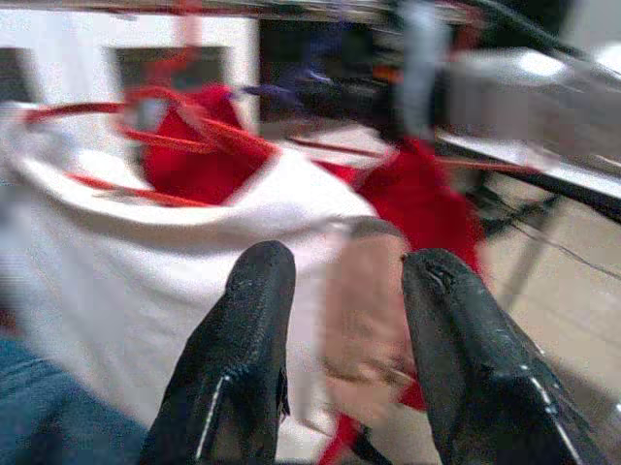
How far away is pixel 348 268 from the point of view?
0.931 ft

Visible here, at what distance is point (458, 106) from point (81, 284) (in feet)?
0.992

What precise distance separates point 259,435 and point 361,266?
21.8 cm

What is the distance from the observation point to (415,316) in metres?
0.088

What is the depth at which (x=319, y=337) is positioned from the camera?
30.2 cm

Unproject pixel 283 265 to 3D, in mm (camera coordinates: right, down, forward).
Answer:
(-7, 8, 88)

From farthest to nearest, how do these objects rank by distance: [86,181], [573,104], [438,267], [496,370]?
[86,181]
[573,104]
[438,267]
[496,370]

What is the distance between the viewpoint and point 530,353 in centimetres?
6.1

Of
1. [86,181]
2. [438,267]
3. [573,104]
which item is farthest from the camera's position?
[86,181]

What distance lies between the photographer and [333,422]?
1.039ft

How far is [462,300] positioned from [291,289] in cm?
3.9

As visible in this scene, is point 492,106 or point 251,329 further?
point 492,106

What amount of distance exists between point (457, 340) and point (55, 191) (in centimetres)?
30.7

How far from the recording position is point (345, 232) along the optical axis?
27.7 cm

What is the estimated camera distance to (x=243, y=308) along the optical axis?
70 mm

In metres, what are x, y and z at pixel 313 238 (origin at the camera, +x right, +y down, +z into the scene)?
(0.000, 0.005, 0.278)

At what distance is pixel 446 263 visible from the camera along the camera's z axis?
8.1 centimetres

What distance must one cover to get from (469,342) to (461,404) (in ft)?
0.035

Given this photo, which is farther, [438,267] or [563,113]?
[563,113]

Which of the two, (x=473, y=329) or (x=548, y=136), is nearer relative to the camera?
(x=473, y=329)

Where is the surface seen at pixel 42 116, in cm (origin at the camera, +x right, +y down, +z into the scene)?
(-20.2, -8.5, 29.2)

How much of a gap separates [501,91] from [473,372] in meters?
0.211

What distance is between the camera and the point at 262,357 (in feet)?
0.206
